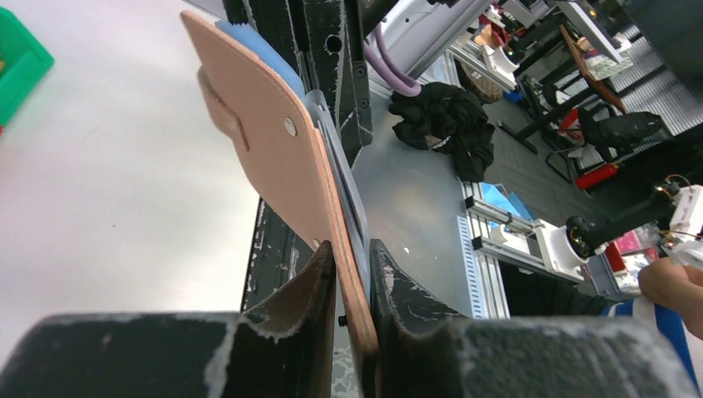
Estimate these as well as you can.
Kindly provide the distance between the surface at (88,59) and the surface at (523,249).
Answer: 99.8 centimetres
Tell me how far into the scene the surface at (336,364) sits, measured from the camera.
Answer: 51.4 centimetres
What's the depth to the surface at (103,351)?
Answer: 3.2 centimetres
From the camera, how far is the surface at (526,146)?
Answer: 378.4 centimetres
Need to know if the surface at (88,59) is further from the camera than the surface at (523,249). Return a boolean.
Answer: False
